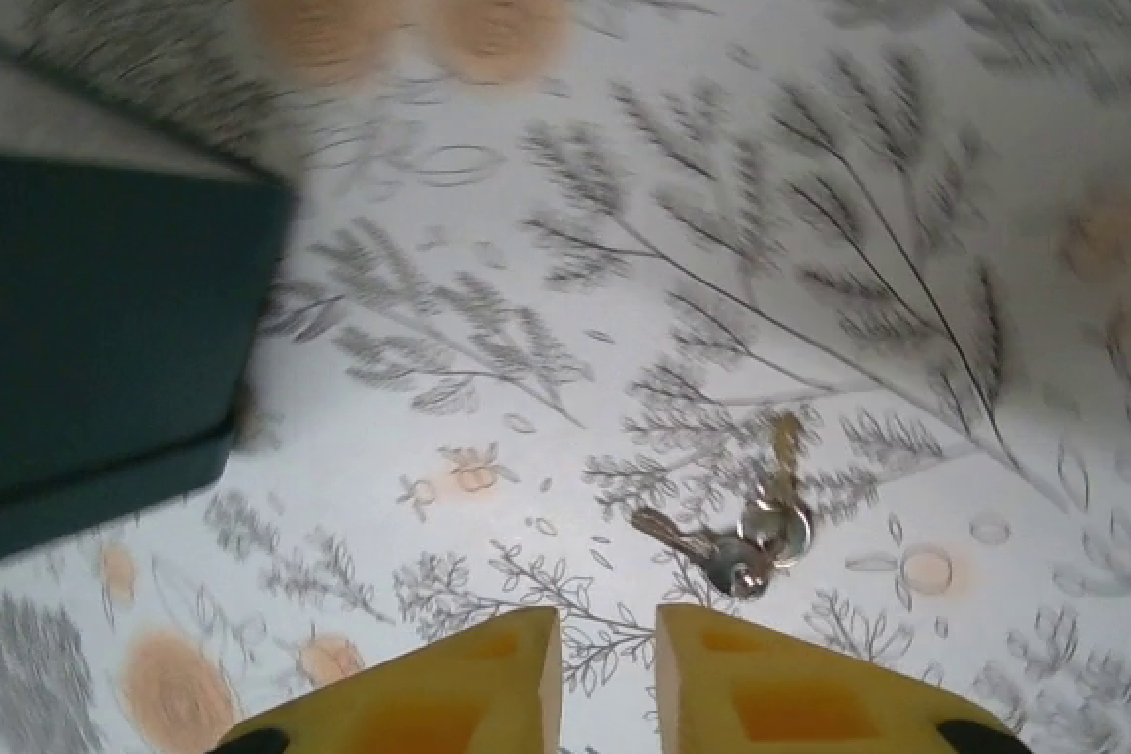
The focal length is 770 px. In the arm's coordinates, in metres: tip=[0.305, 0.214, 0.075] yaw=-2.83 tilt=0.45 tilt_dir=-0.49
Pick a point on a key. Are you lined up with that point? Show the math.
Key: at (741, 550)
Going straight down, the gripper lands at: (709, 478)
Gap right in the image: about 0.007 m
Gap up in the image: about -0.015 m
Image right, in the arm's axes = (cos(yaw), sin(yaw)) = (cos(-2.83), sin(-2.83)) = (-0.952, -0.307)
Image up, in the arm's axes = (-sin(yaw), cos(yaw)) = (0.307, -0.952)
Move = gap right * image right + gap up * image up = 0.007 * (-0.952, -0.307) + (-0.015) * (0.307, -0.952) = (-0.011, 0.012) m
New position = tip + move = (0.305, 0.214) + (-0.011, 0.012) = (0.294, 0.226) m
Distance to move = sqrt((-0.011)^2 + 0.012^2) = 0.016 m
Lined up (within 0.02 m)? 0.016 < 0.02, so yes
